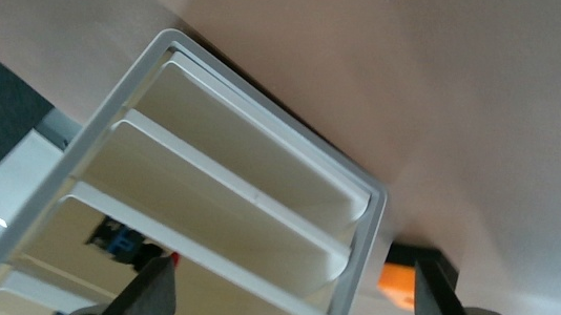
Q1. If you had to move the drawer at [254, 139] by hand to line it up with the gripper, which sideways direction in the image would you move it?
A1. right

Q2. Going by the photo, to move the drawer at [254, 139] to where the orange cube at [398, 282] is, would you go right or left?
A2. right

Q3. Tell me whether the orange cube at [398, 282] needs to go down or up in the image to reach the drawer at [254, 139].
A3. up

